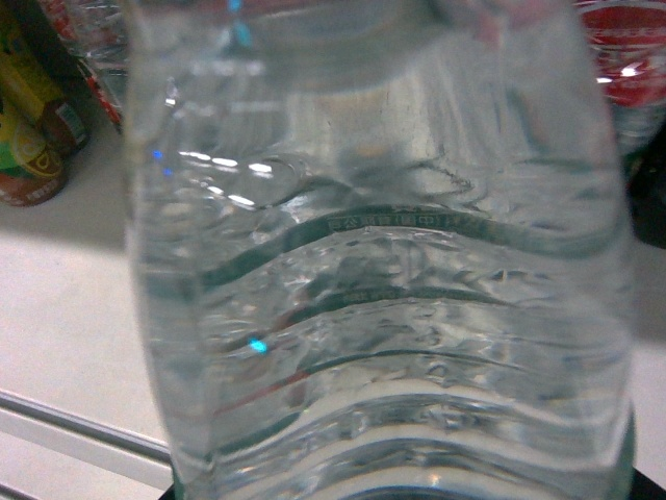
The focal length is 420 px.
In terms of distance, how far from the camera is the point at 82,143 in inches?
16.26

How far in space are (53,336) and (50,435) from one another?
0.07 meters

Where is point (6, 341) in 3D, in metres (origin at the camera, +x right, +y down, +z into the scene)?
(-0.221, 0.053, 0.272)

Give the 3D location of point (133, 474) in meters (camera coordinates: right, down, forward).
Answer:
(-0.108, 0.111, 0.214)

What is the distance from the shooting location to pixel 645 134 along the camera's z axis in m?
0.21

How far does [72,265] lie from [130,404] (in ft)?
0.46

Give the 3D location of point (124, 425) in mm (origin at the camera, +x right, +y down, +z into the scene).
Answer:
(-119, 90, 225)

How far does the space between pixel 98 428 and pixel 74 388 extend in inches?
1.30

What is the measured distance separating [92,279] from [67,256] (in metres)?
0.04

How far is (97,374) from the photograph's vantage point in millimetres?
247

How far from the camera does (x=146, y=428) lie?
222mm

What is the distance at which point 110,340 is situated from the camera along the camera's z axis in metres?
0.26

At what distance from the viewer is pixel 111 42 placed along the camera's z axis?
0.19 meters

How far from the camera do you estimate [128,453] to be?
220 mm

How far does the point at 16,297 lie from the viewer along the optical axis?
0.30 metres

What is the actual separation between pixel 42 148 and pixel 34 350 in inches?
7.32

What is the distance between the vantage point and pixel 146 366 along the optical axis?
0.807 feet
